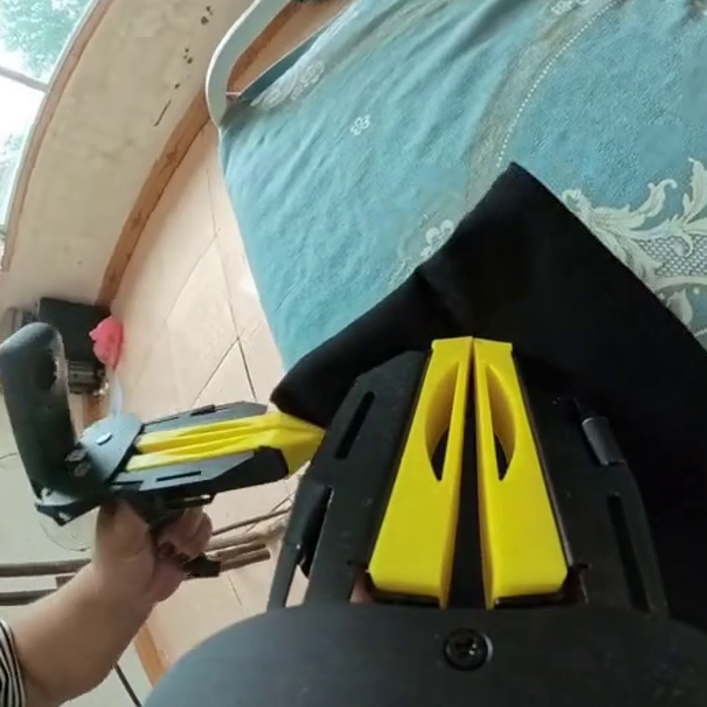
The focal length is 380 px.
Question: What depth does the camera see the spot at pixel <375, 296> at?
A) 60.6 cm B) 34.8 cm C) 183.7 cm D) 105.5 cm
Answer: B

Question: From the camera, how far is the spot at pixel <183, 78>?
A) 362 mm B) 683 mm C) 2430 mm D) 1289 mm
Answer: C

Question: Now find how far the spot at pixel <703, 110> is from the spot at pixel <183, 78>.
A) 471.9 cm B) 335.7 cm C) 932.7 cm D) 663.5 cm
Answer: B

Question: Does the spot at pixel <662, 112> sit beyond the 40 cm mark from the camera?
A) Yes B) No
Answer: B

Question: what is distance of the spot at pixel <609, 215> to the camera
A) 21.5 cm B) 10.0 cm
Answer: A

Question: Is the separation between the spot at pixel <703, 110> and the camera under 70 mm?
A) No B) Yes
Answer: A

